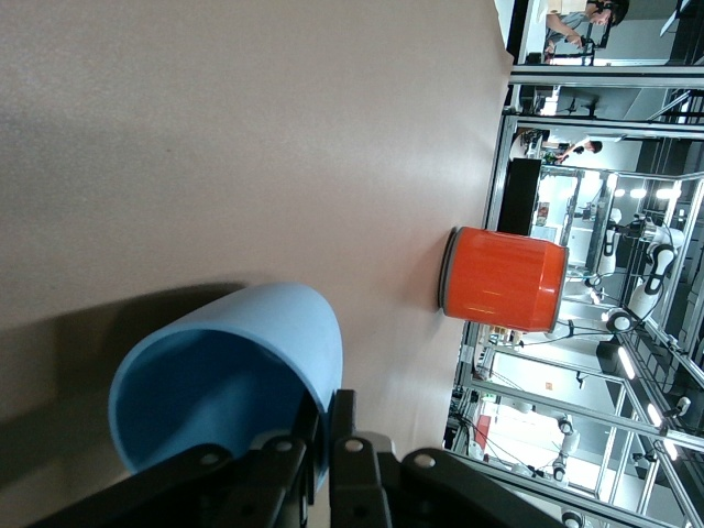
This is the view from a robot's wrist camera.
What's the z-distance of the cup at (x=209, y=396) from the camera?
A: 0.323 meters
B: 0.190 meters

B

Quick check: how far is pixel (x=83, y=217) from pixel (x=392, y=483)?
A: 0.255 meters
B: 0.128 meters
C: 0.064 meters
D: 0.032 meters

B

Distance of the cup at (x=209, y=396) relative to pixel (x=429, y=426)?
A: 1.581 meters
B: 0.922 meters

B

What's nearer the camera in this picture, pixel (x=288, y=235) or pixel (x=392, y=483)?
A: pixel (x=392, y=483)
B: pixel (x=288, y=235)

A

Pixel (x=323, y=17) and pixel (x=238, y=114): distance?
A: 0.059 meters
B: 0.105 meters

B

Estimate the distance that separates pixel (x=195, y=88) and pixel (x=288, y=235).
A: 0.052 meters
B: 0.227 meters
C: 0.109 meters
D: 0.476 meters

C

